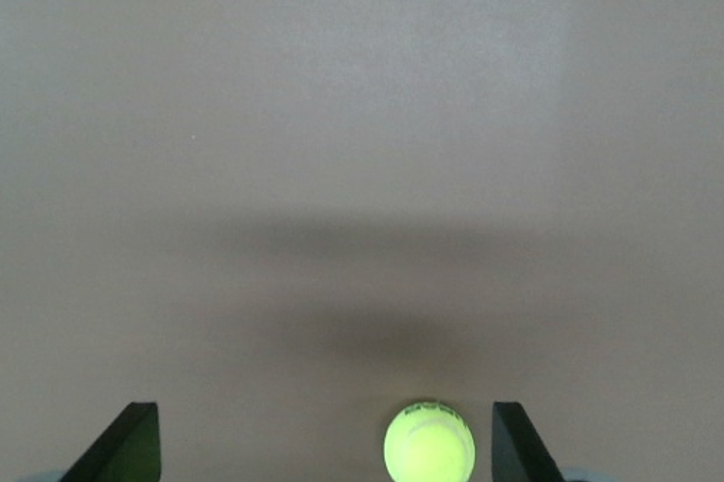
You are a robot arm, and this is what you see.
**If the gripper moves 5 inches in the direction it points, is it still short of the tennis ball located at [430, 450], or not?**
yes

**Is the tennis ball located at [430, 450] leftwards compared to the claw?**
no

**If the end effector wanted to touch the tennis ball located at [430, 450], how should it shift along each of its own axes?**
right 2.2 inches, down 5.2 inches, forward 8.5 inches

